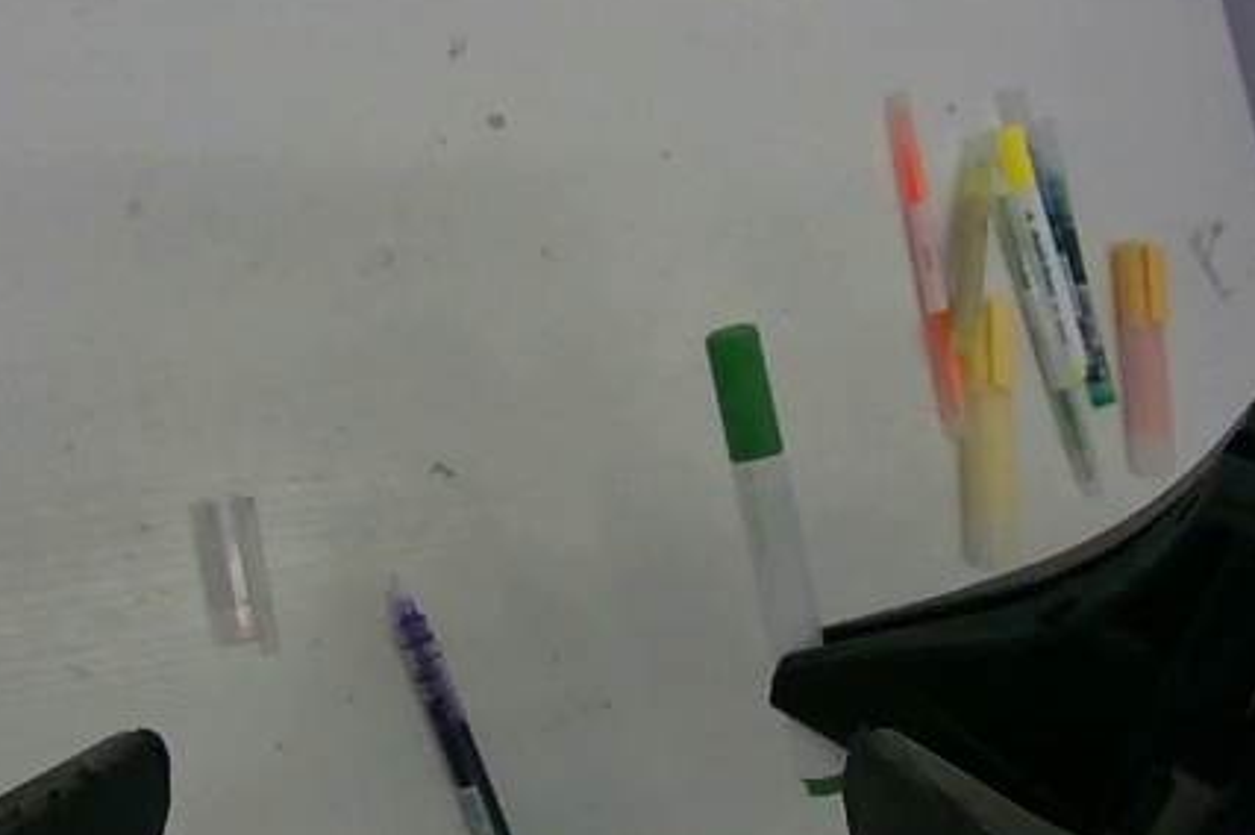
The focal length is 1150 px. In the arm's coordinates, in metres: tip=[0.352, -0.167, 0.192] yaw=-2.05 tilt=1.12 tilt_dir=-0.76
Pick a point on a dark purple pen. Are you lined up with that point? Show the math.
Dark purple pen: pixel (418, 645)
Going straight down, the gripper lands at: (198, 767)
Gap right in the picture ≈ 0.059 m
Gap up in the picture ≈ 0.035 m
Picture right, in the arm's axes = (cos(yaw), sin(yaw)) = (cos(-2.05), sin(-2.05)) = (-0.461, -0.887)
Picture up, in the arm's axes = (-sin(yaw), cos(yaw)) = (0.887, -0.461)
Move = gap right × picture right + gap up × picture up = 0.059 × (-0.461, -0.887) + 0.035 × (0.887, -0.461) = (0.004, -0.068) m
New position = tip + move = (0.352, -0.167) + (0.004, -0.068) = (0.356, -0.235) m
Distance to move = √(0.004² + (-0.068)²) = 0.068 m
Lined up (within 0.02 m)? 0.068 ≥ 0.02, so no
